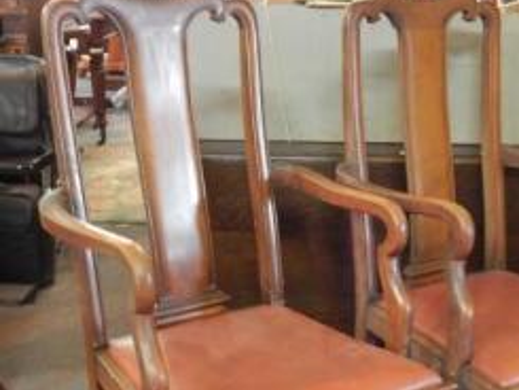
Operator: depth of the chair armrest near 140,299
No need to be exact.
Robot: Approximately 162 centimetres.
Operator: depth of the chair back splat near 168,140
No need to be exact.
Robot: Approximately 193 centimetres.
Operator: depth of the brown leather seat cushion near 270,378
No need to be exact.
Robot: Approximately 179 centimetres.
Operator: depth of the spot at pixel 5,155
No need to be exact.
Robot: Approximately 311 centimetres.
Operator: depth of the wooden armchair near 202,344
No need to be exact.
Robot: Approximately 190 centimetres.
Operator: depth of the spot at pixel 172,18
No need to be exact.
Robot: Approximately 191 centimetres.
Operator: Which of the spot at pixel 280,128 and the spot at pixel 153,73 is at the front, depth-wise?
Robot: The spot at pixel 153,73.
